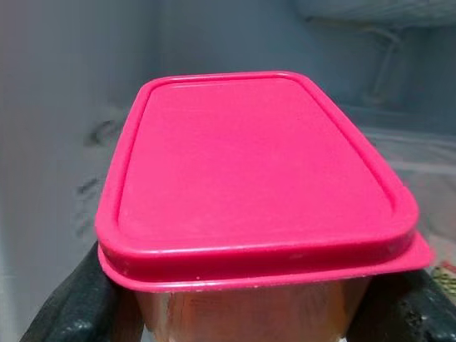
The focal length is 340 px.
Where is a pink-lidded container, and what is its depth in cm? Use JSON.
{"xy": [250, 214], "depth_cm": 6.3}
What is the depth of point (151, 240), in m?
0.06
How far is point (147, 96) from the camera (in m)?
0.10
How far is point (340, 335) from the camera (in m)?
0.08
